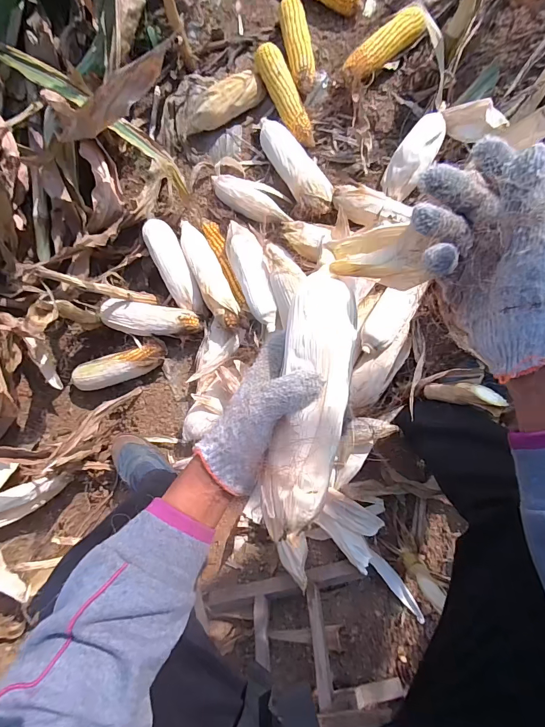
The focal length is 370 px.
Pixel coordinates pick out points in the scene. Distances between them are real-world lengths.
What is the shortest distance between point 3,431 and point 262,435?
0.692 metres

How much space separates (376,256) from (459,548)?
0.330 m

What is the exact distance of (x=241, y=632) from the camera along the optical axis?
2.332ft

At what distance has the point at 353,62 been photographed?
0.722m

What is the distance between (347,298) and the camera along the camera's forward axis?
0.295 metres

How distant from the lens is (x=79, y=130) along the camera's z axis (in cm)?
53.4

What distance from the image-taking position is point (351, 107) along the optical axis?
77.2cm

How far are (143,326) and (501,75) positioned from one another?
33.59 inches

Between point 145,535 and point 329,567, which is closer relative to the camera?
point 145,535

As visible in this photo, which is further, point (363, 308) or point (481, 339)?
point (363, 308)

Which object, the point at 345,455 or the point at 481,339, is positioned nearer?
the point at 481,339

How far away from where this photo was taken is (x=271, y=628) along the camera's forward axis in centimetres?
70.9

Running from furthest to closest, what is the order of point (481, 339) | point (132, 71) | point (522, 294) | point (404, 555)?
point (404, 555)
point (132, 71)
point (481, 339)
point (522, 294)

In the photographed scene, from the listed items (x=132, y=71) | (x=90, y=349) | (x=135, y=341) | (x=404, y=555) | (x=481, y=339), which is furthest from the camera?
(x=90, y=349)

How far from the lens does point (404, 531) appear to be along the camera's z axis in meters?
0.691

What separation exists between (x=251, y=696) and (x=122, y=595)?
220mm

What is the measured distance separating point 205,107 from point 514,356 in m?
0.786

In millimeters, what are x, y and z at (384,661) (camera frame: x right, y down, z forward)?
(210, 559, 690)

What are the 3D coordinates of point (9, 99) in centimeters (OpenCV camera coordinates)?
(-51.2, -51.3, 71.5)

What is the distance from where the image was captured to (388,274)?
31.2 cm

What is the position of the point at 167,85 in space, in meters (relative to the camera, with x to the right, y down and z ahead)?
(-0.246, -0.653, 0.863)

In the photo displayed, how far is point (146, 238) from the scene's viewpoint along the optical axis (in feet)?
2.436

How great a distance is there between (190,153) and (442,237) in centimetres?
73.2
